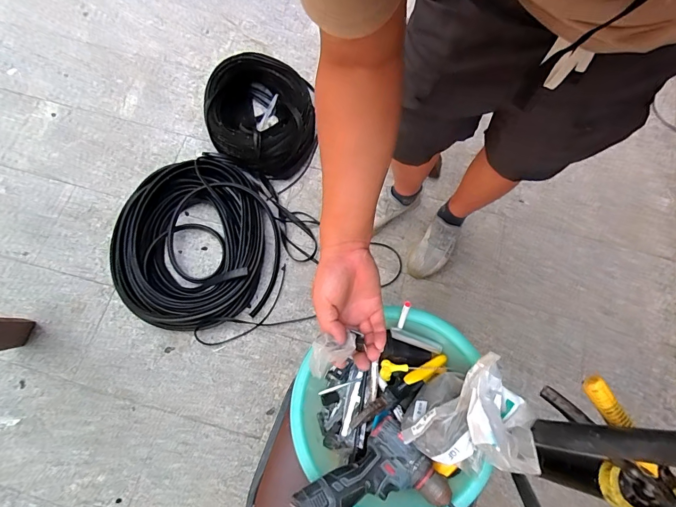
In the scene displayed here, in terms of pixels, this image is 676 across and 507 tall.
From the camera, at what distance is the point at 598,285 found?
3.926ft

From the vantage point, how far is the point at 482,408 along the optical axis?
49.7 cm

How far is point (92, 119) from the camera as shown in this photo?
1453 millimetres

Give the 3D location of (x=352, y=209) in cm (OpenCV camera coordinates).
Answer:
(1.9, -5.6, 47.7)

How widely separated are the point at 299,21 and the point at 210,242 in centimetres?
104.0

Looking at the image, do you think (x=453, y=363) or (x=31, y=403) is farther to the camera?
(x=31, y=403)

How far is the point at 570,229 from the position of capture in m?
1.250

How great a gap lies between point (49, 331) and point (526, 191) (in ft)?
5.435

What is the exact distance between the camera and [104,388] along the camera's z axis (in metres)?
1.120

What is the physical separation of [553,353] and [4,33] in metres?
2.645

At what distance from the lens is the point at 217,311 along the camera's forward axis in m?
1.126

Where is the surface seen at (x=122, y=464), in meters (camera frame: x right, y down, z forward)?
(-0.622, 0.609, 1.065)

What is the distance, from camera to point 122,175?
1336 mm

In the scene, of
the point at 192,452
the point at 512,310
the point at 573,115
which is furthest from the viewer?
the point at 512,310

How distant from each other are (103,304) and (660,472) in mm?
1374

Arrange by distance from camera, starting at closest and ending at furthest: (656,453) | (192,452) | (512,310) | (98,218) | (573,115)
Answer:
1. (656,453)
2. (573,115)
3. (192,452)
4. (512,310)
5. (98,218)

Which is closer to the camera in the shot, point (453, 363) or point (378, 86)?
point (378, 86)

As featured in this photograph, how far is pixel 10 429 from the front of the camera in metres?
1.102

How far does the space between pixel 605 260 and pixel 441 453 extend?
104.8cm

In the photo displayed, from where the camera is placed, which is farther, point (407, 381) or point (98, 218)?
point (98, 218)

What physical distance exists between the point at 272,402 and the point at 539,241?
1.008 m

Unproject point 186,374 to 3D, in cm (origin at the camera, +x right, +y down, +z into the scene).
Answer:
(-46.2, 37.0, 112.8)

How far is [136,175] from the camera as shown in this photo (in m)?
1.318
